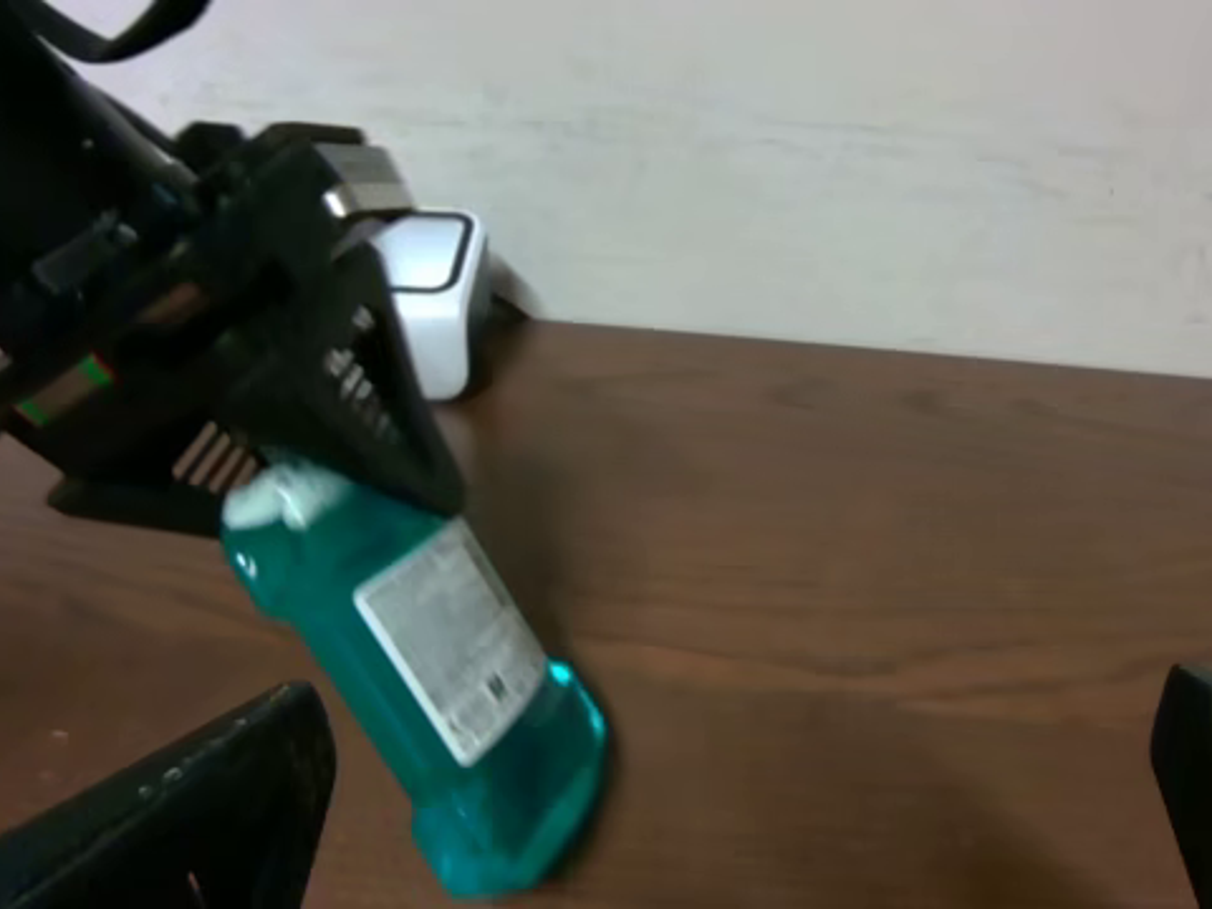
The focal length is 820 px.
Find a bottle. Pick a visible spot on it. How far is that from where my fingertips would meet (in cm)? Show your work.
Where the fingertips would meet: pixel (725, 752), depth ~ 9.5 cm
Bottle: pixel (367, 569), depth ~ 20.1 cm
Forward = object depth - fingertip depth = 20.1 - 9.5 = 10.6 cm
Right of the fingertips ~ -8.8 cm
Down from the fingertips ~ -0.6 cm
Straight-line distance = sqrt(forward**2 + right**2 + down**2) = sqrt(10.6**2 + (-8.8)**2 + (-0.6)**2) = 13.8 cm
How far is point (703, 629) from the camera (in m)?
0.34
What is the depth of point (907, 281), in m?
0.56
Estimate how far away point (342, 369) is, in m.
0.19
